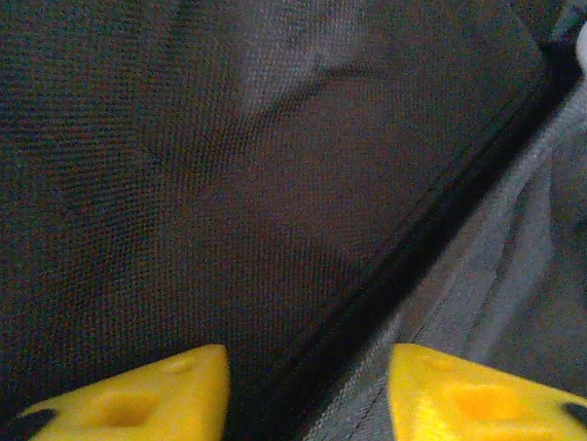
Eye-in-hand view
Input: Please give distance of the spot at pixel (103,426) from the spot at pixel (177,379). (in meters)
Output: 0.014 m
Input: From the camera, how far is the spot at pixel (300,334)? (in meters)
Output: 0.103 m
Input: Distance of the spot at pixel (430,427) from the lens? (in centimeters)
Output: 6.4 cm
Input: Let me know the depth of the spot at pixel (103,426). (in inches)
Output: 2.5 in
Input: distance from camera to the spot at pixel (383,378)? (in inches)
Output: 4.0 in
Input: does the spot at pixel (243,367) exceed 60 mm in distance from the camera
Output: yes
